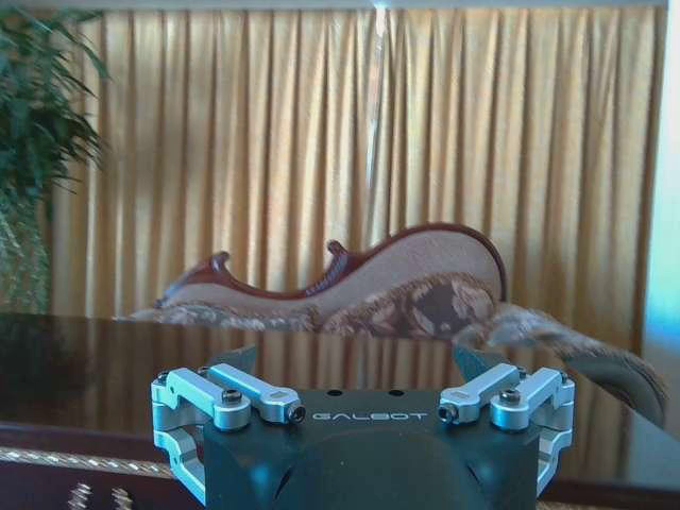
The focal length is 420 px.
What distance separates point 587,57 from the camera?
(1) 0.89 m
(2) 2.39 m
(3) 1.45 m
2
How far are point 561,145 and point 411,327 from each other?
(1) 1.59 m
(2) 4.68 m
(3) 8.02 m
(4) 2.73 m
1
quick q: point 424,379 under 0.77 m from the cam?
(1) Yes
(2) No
1
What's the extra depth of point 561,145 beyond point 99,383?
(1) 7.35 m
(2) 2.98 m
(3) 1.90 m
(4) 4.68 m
3
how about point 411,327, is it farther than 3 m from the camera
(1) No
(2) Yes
1
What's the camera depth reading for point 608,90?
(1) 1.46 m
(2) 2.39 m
2
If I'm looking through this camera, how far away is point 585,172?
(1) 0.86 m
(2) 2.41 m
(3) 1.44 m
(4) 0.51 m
2
